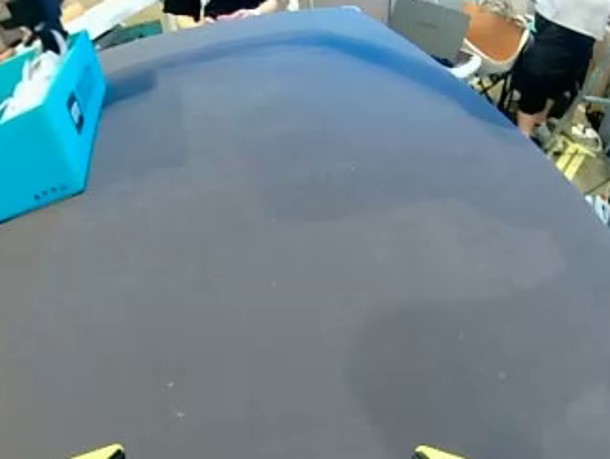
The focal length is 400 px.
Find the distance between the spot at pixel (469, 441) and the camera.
approximately 9.9 inches

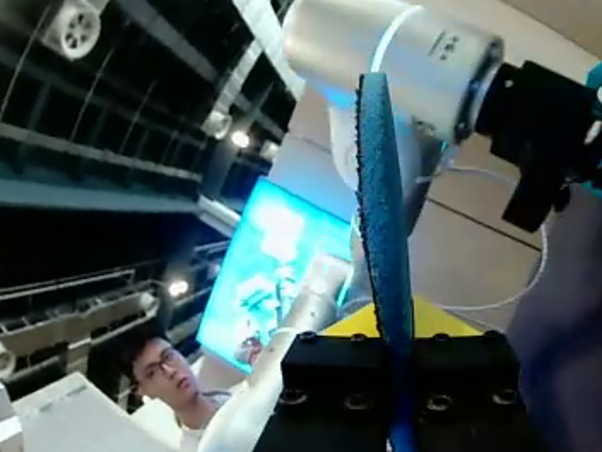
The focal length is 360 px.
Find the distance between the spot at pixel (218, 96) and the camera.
approximately 266.6 inches

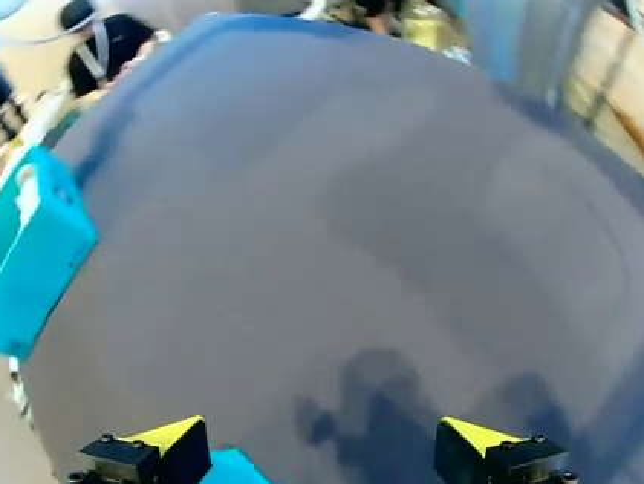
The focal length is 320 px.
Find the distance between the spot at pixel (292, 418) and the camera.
approximately 10.8 inches

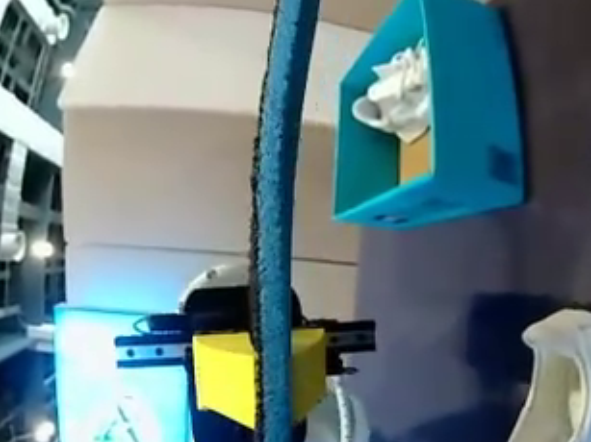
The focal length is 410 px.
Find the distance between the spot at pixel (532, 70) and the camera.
approximately 17.3 inches

